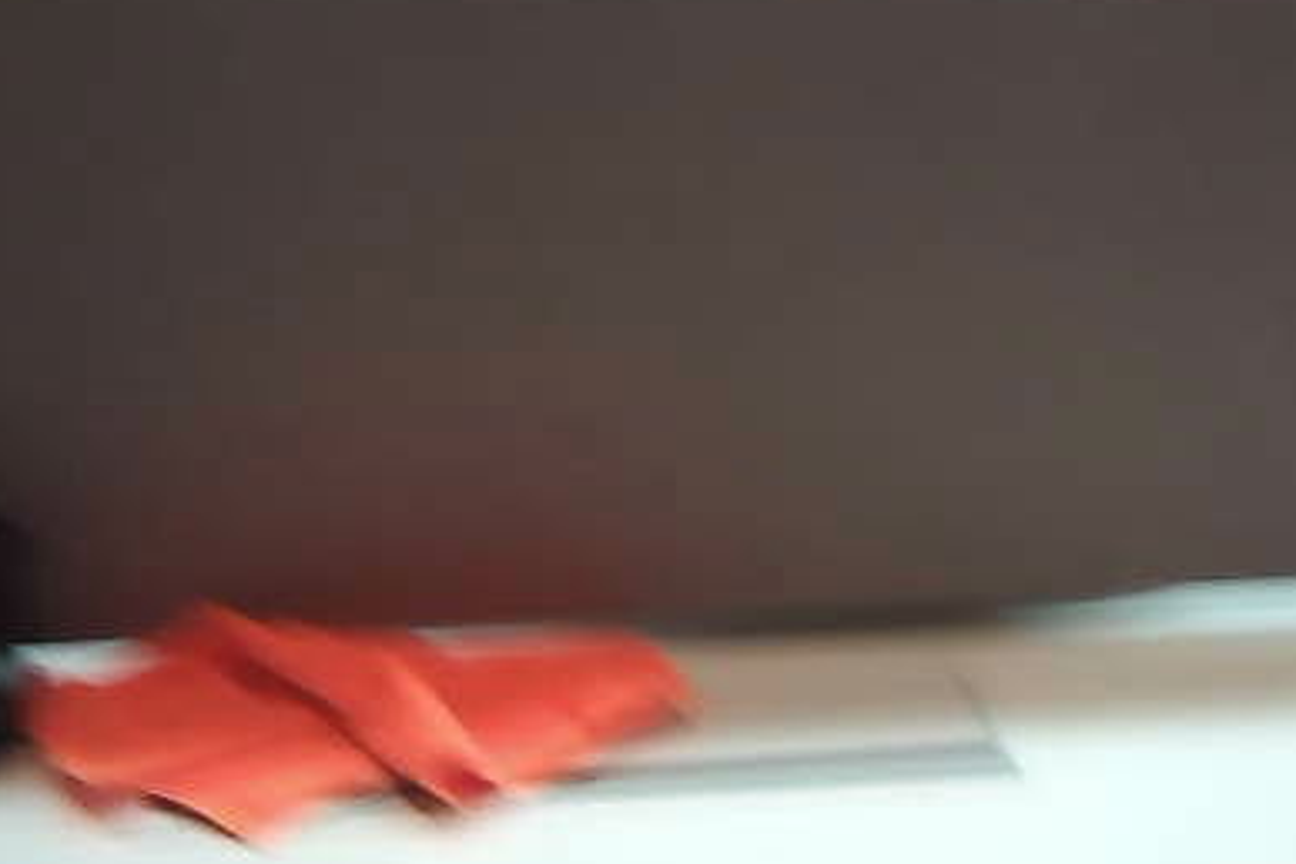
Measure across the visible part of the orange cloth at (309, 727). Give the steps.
True size ≈ 26.0 cm
Endpoints: (24, 707), (602, 748)
Size in pixels = sqrt((602 - 24)^2 + (748 - 707)^2) = 579 px
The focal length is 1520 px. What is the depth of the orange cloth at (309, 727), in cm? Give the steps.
Depth = focal length * true size / size in pixels = 1520 * 26.0 / 579 = 68.3 cm
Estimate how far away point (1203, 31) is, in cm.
68.9
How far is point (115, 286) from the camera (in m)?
0.673
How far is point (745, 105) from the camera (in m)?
0.675
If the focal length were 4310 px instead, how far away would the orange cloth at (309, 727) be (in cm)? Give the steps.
Depth = focal length * true size / size in pixels = 4310 * 26.0 / 579 = 193.5 cm
